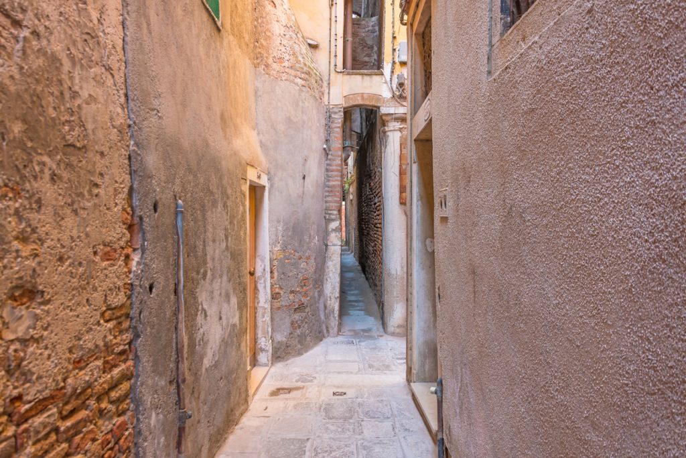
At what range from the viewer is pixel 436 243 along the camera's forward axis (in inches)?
134

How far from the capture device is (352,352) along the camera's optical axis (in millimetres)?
6090

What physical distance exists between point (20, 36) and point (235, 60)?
2.84 m

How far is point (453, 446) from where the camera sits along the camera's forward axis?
2.88 metres

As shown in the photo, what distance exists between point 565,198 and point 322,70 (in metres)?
6.42

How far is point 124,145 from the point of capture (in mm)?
2082

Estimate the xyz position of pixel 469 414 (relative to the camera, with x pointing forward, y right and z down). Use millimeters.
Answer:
(2463, 712, 1041)

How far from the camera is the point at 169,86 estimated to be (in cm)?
259

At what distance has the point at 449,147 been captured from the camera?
2.90m

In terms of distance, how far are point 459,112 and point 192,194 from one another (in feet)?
5.99

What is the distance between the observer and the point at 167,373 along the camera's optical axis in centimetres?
256

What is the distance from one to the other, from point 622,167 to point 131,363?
2165 mm

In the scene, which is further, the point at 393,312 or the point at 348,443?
the point at 393,312

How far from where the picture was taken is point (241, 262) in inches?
167

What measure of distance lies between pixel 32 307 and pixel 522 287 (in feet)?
5.75

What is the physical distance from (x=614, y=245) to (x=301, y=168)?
16.7ft

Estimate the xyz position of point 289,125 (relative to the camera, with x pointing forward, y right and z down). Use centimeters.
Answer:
(568, -70, -134)

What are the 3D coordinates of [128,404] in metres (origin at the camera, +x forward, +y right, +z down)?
(2.12, -1.04, 0.85)

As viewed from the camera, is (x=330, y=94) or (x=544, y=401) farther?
(x=330, y=94)

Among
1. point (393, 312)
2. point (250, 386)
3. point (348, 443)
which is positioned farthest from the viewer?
point (393, 312)

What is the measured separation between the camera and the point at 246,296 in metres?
4.41

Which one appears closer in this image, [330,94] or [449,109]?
[449,109]

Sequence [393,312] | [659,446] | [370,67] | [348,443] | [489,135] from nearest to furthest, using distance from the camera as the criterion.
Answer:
[659,446], [489,135], [348,443], [393,312], [370,67]
